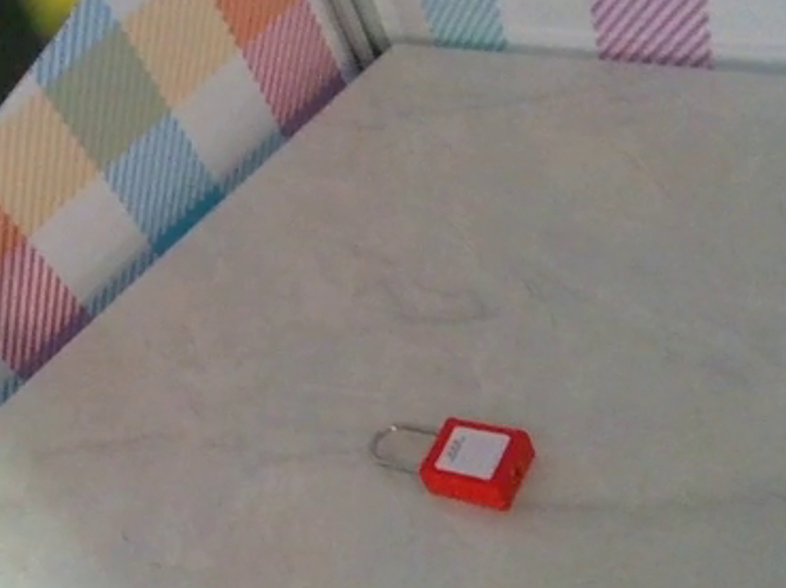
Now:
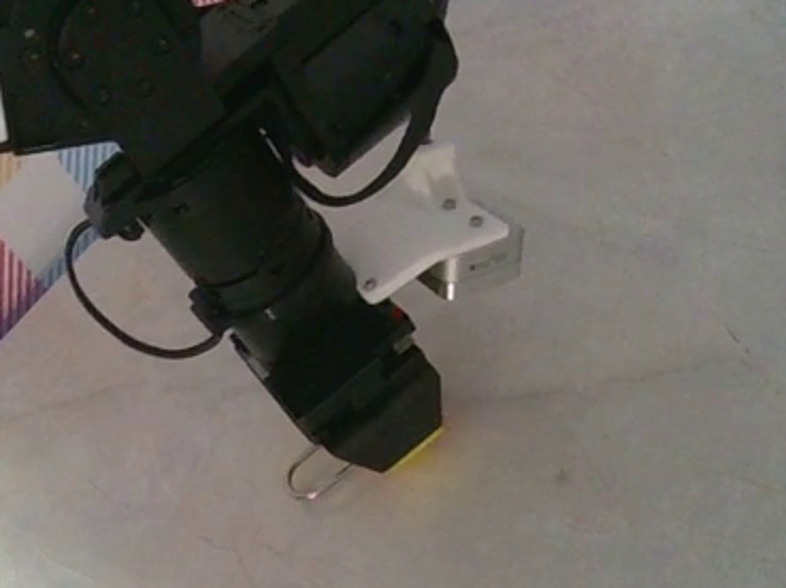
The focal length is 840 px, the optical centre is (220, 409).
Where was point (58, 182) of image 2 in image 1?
[112, 212]
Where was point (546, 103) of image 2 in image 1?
[618, 188]
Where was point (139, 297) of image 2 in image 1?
[184, 341]
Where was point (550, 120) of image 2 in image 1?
[621, 207]
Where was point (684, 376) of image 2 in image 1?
[745, 510]
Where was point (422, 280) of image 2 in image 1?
moved
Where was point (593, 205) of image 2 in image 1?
[660, 308]
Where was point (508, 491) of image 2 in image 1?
out of view
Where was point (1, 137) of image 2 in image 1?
moved
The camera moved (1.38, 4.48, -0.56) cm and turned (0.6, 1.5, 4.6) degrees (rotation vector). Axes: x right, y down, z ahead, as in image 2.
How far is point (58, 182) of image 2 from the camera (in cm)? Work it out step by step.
Same point in image 1: (112, 212)
Lens distortion: small
With the camera's turn undone = (112, 212) rotated by (-0.6, -1.5, -4.6) degrees = (75, 231)
Disparity in y = 231 − 182 = 49 px
Pixels from centre = 231 − 409 = -178 px
Depth = (focal length × move down − pixels from centre × move ahead) ÷ disparity = (840 × 4.48 − (-178) × (-0.56)) ÷ 49 = (3763.2 − 99.68) ÷ 49 = 3663.52 ÷ 49 = 74.8 cm
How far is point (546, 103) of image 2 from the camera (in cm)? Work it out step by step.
Same point in image 1: (618, 188)
Lens distortion: small
With the camera's turn undone = (618, 188) rotated by (-0.6, -1.5, -4.6) degrees = (572, 170)
Disparity in y = 170 − 103 = 67 px
Pixels from centre = 170 − 409 = -239 px
Depth = (focal length × move down − pixels from centre × move ahead) ÷ disparity = (840 × 4.48 − (-239) × (-0.56)) ÷ 67 = (3763.2 − 133.84) ÷ 67 = 3629.36 ÷ 67 = 54.2 cm
